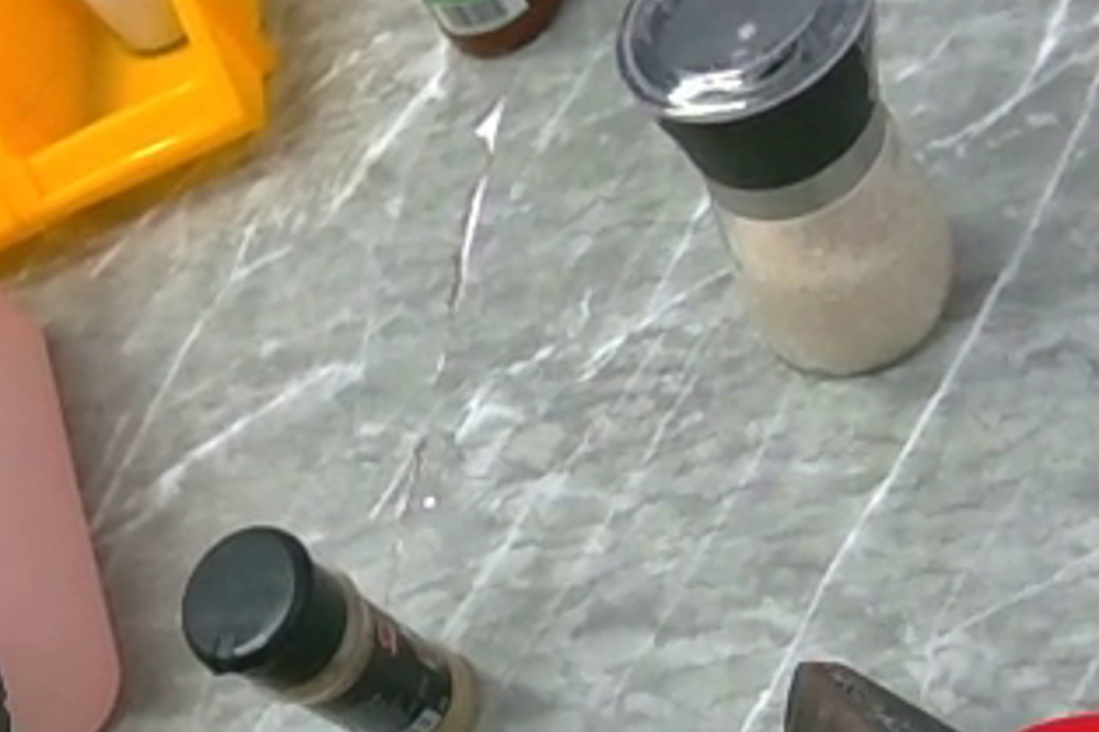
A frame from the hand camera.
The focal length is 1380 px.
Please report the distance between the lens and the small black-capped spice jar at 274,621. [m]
~0.353m
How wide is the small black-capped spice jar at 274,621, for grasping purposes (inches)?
~1.3in
